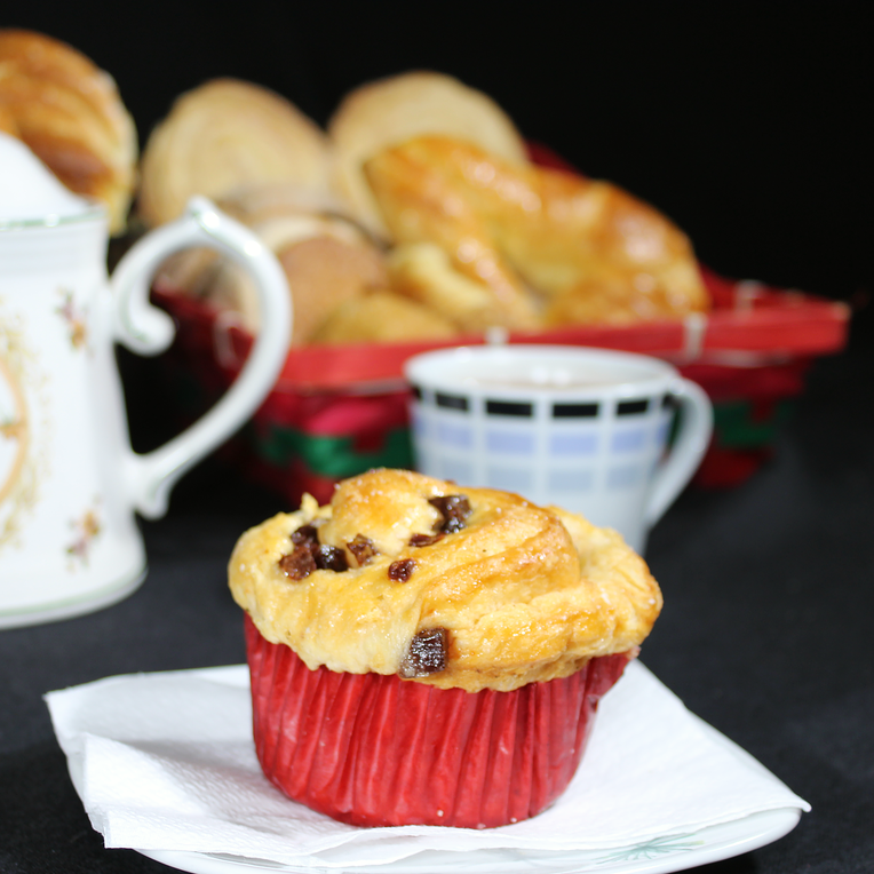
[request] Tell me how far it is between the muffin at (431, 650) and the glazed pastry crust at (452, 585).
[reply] 0.015 m
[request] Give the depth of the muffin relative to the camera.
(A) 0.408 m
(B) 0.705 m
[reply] A
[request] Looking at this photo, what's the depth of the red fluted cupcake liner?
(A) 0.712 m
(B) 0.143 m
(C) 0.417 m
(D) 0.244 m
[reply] C
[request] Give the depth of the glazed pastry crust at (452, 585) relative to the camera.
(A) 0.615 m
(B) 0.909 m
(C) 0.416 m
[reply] C
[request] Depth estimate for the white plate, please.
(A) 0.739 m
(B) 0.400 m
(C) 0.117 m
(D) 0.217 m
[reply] B
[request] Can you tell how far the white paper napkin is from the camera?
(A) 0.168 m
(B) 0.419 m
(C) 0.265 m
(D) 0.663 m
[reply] B
